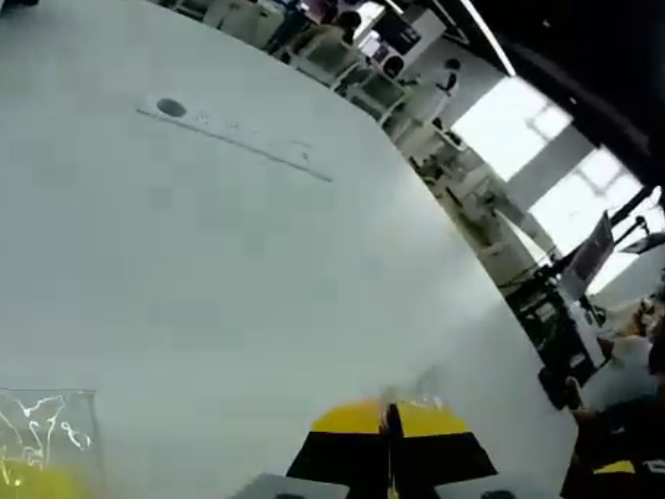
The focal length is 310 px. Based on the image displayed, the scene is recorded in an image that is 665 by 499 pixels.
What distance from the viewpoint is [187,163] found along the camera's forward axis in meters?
0.28

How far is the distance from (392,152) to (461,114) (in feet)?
16.73

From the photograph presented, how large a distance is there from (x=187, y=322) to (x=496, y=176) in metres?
4.93

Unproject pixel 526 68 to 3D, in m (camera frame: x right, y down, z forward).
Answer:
(3.105, -3.147, 3.803)

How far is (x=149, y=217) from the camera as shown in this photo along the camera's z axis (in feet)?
0.69

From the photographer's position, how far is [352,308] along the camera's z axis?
293mm

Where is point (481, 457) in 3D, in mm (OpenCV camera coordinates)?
(34, 52, 57)

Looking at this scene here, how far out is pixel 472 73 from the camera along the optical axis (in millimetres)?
4861

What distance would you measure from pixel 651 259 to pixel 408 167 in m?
4.42

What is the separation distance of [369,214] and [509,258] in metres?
2.29

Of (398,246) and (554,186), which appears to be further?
(554,186)

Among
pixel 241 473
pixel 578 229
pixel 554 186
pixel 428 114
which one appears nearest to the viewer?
pixel 241 473

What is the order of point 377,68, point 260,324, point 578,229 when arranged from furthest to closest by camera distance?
1. point 578,229
2. point 377,68
3. point 260,324

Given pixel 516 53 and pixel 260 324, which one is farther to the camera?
pixel 516 53

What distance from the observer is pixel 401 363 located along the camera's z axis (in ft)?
0.91

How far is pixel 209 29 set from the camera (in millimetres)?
644

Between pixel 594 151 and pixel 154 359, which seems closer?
pixel 154 359

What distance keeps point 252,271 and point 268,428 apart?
124 mm

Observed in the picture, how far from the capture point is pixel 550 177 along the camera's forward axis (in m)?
3.79

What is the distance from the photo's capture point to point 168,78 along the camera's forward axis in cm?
35.6

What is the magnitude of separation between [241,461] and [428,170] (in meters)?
4.69

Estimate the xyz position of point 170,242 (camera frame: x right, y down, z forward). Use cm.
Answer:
(-12.3, -0.6, 21.1)

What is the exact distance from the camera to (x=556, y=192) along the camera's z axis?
3.71m
